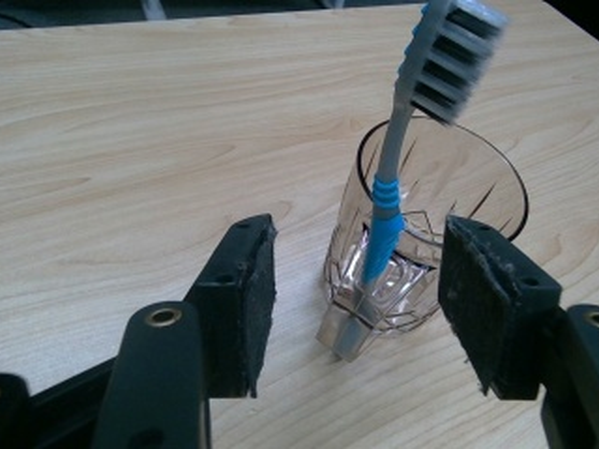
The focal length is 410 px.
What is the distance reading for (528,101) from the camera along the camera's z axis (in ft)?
1.317

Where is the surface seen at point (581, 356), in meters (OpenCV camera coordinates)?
(0.042, 0.020, 0.059)

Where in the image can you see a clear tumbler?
(474, 199)

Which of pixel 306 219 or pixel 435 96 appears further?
pixel 306 219

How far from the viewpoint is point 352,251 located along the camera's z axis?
172 millimetres

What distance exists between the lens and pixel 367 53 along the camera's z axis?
15.97 inches

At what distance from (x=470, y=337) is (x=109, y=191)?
0.242 m

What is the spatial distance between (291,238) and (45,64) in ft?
0.794

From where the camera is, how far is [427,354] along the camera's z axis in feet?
0.756

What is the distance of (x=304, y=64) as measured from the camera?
37.7cm

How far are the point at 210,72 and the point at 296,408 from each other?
276mm

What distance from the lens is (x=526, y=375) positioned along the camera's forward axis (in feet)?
0.240

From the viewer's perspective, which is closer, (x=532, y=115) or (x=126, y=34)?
(x=126, y=34)

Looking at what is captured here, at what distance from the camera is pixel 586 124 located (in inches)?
15.58

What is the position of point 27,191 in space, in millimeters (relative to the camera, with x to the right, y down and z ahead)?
(-166, -20, 254)

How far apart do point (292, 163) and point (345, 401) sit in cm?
16.7

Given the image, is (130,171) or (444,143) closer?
(444,143)

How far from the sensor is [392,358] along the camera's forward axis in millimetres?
226
